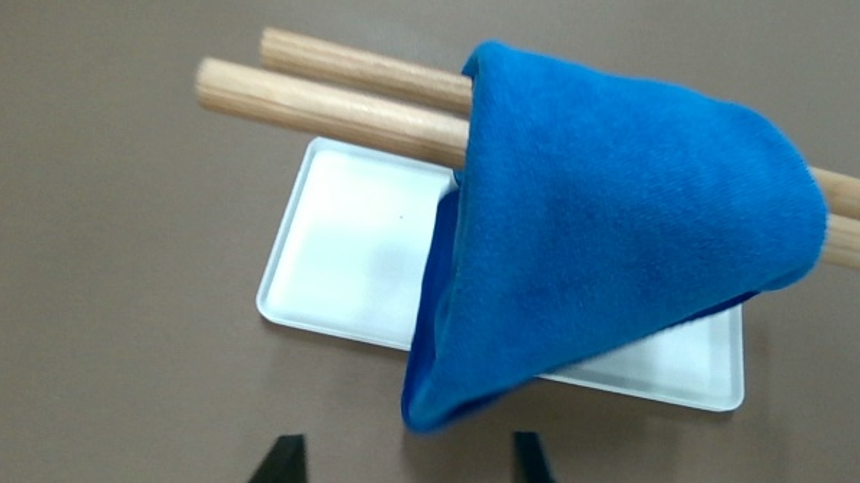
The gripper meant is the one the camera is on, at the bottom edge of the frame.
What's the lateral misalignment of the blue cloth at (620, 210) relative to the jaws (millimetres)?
right by 57 millimetres

